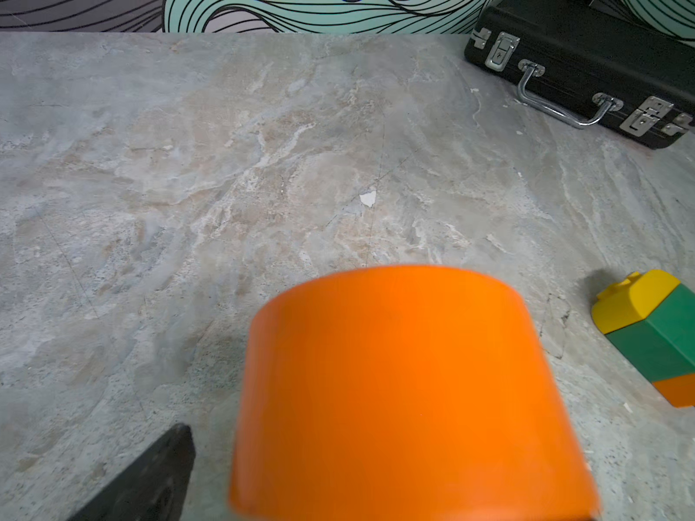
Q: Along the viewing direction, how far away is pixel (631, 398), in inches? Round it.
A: 9 in
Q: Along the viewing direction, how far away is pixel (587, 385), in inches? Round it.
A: 9 in
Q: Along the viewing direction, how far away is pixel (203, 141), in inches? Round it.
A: 11 in
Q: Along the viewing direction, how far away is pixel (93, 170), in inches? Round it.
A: 9 in
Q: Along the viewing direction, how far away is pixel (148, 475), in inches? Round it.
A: 3 in
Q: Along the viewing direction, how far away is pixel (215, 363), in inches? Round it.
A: 7 in
